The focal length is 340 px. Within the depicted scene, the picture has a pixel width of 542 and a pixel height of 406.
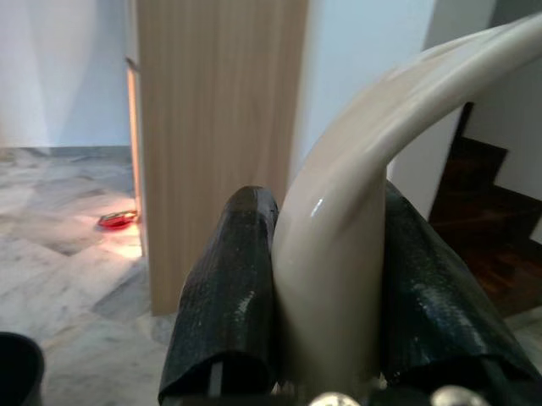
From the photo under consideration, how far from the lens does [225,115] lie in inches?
37.40

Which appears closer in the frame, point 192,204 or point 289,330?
point 289,330

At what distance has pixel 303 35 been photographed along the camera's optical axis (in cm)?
93.9

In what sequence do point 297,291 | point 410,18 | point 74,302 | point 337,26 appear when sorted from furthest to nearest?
point 74,302 > point 337,26 > point 410,18 > point 297,291

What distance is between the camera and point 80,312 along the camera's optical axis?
3.660ft

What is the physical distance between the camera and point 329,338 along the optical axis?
60 mm

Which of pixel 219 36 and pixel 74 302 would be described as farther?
pixel 74 302

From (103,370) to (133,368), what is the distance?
7.5 centimetres

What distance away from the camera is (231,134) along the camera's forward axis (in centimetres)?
97.7

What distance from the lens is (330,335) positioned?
6.0 cm

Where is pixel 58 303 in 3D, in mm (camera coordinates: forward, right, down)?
(1150, -713, 356)

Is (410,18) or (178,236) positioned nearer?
(410,18)

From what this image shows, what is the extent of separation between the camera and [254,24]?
0.888 meters

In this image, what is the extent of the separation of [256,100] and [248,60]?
106mm

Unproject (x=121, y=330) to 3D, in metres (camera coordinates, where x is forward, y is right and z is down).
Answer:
(1.059, -0.462, 0.412)

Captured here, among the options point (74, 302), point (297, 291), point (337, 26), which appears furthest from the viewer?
point (74, 302)

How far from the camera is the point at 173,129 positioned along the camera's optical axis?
92.3 cm

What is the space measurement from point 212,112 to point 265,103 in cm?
15.3

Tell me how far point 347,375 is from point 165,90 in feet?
3.032

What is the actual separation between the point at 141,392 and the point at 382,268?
100.1 cm

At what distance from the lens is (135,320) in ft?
3.625

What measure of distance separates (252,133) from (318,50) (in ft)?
0.943

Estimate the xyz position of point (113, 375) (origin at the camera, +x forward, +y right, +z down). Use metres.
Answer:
(0.902, -0.414, 0.470)
